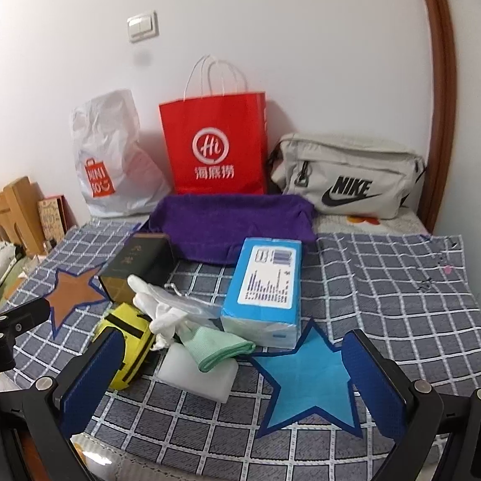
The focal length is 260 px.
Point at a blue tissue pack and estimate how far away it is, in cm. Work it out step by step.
Position in the image: (261, 304)
Endpoints: (228, 290), (299, 294)
Apparent size = √((299 - 228)² + (294 - 290)²) = 71 px
Actual size ≈ 8.8 cm
Depth = focal length · actual size / apparent size = 260 · 8.8 / 71 = 32.2 cm
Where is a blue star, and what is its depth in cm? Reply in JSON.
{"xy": [310, 381], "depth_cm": 25.8}
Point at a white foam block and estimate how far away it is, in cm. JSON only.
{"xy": [178, 370], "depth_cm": 25.7}
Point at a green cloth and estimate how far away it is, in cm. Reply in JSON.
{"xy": [208, 345], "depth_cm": 25.5}
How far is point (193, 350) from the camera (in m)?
0.253
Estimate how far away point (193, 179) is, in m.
0.606
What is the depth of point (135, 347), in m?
0.282
